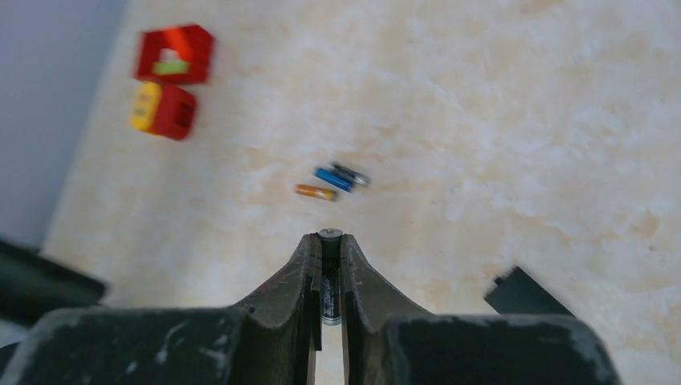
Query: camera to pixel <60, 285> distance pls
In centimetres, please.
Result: approximately 14.7 centimetres
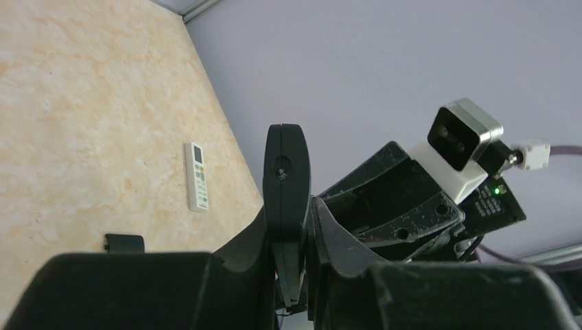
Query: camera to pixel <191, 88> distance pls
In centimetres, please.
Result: approximately 74.9 centimetres
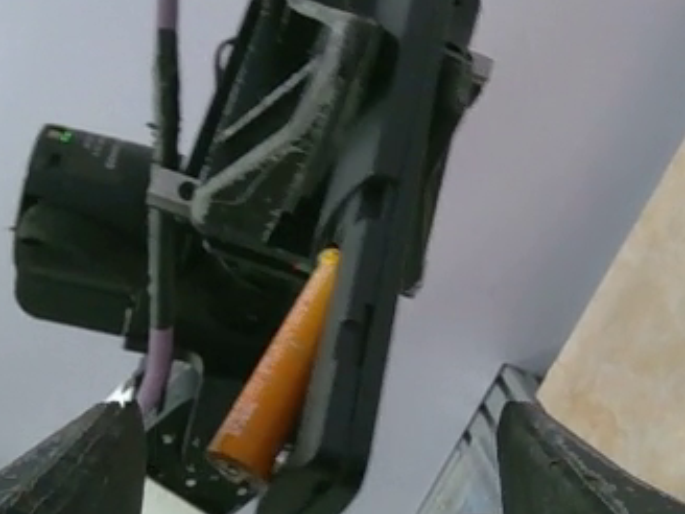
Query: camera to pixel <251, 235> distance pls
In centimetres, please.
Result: approximately 23.4 centimetres
